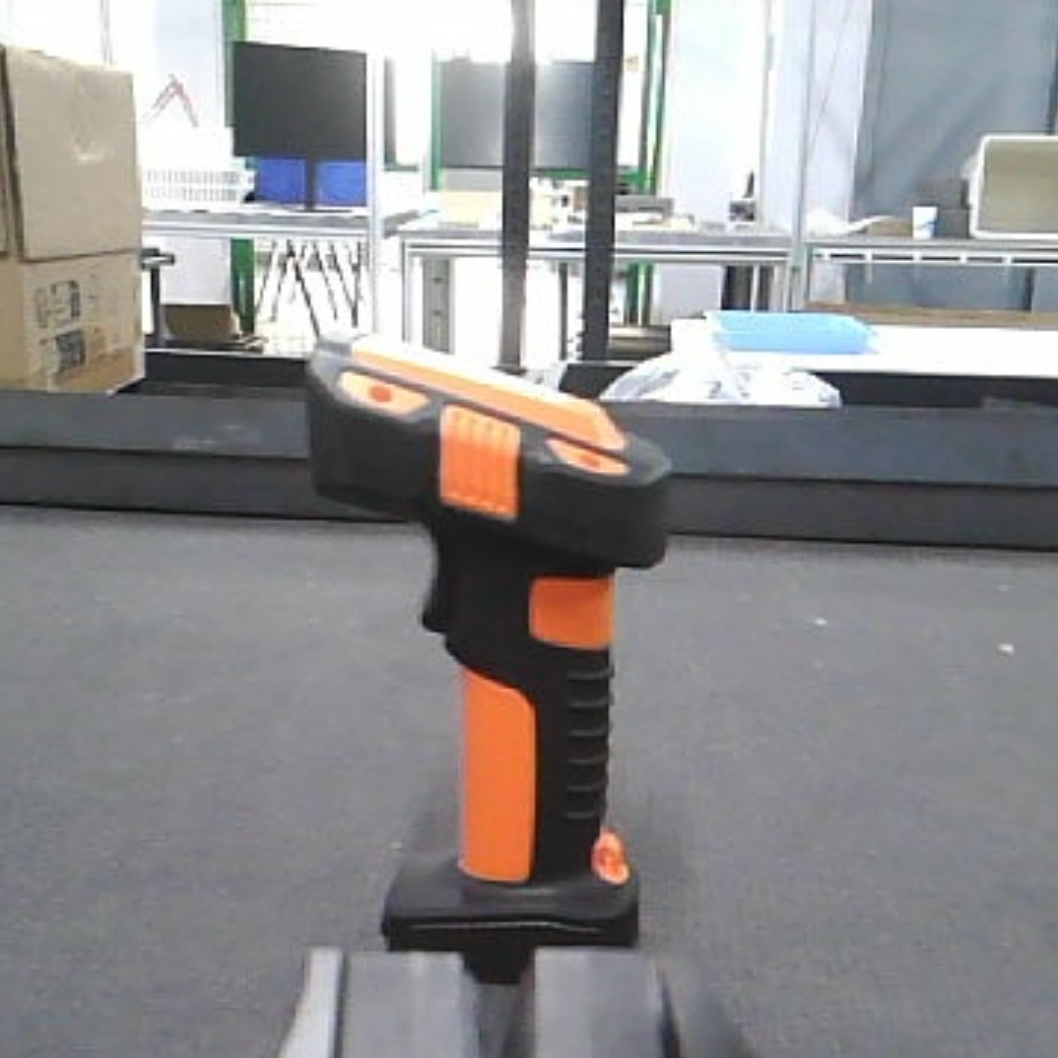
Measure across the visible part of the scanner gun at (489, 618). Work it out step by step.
Actual span: about 16.2 cm
Endpoints: (489, 370), (489, 926)
Span in pixels = 926 - 370 = 556 px
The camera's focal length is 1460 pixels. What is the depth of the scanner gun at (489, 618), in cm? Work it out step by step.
Distance = focal length * actual span / span in pixels = 1460 * 16.2 / 556 = 42.5 cm
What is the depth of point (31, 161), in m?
1.002
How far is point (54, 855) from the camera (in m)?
0.523
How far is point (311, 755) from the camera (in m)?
0.612
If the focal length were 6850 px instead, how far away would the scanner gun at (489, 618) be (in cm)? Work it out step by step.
Distance = focal length * actual span / span in pixels = 6850 * 16.2 / 556 = 199.6 cm
